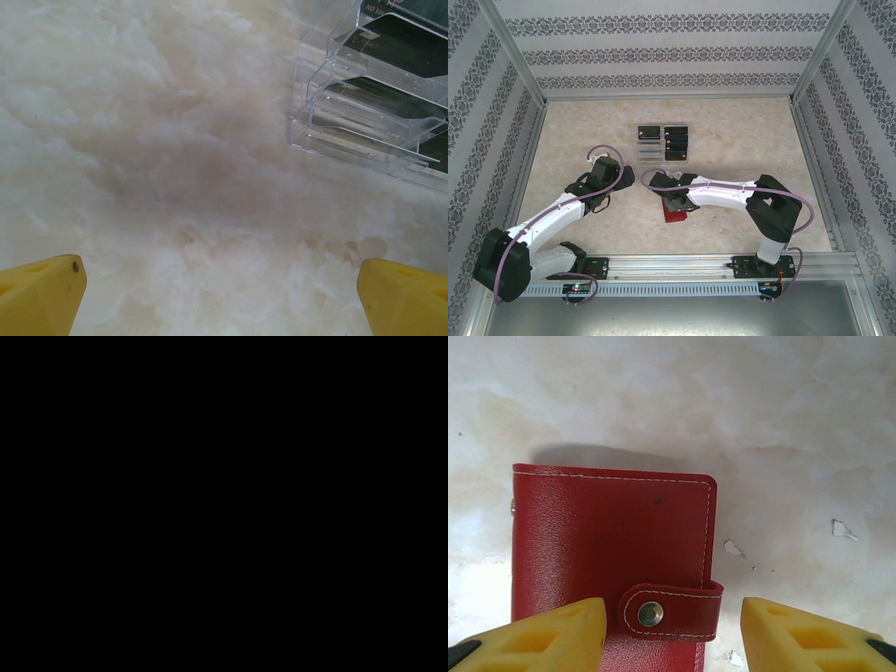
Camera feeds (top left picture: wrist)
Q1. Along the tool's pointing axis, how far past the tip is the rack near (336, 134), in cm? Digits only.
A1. 16

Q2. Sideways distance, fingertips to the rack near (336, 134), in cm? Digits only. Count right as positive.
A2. 10

